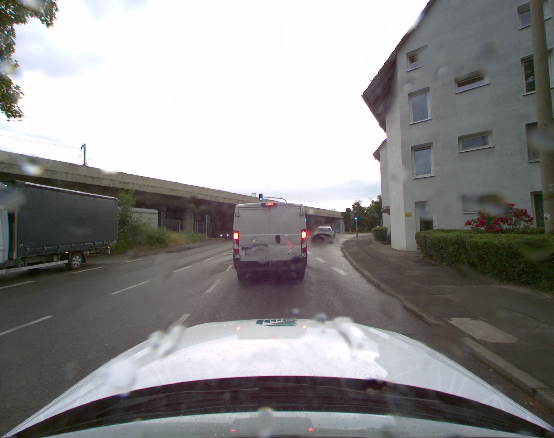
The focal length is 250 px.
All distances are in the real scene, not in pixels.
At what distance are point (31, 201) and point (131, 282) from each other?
16.0ft

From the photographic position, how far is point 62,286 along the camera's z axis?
22.7 ft

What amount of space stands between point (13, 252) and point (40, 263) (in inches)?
116

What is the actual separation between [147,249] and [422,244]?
1740 centimetres

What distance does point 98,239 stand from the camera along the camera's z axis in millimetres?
11315

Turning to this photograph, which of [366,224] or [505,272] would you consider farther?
[366,224]

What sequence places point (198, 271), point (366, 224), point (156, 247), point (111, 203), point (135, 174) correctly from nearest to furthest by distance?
point (198, 271)
point (111, 203)
point (156, 247)
point (135, 174)
point (366, 224)

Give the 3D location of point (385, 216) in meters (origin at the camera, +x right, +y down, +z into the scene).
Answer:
(11.32, -0.25, 26.34)

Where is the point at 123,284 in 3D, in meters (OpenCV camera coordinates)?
(-4.38, 1.84, 6.99)

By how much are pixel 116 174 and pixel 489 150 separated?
30968 mm

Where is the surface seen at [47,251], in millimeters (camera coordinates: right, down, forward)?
(-8359, 1169, 8899)

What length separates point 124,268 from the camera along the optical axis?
33.3 ft

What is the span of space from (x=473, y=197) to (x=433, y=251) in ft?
13.2

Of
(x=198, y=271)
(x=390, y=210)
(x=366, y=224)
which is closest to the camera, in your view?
(x=198, y=271)

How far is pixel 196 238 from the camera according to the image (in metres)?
27.7

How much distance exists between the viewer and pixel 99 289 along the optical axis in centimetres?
638

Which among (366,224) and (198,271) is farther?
(366,224)

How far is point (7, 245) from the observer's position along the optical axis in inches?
300

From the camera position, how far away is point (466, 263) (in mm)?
7238

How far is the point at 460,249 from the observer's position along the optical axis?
7.31 metres

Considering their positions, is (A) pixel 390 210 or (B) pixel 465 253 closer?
(B) pixel 465 253

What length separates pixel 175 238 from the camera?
2298 centimetres

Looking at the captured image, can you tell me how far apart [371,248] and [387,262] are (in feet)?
18.0
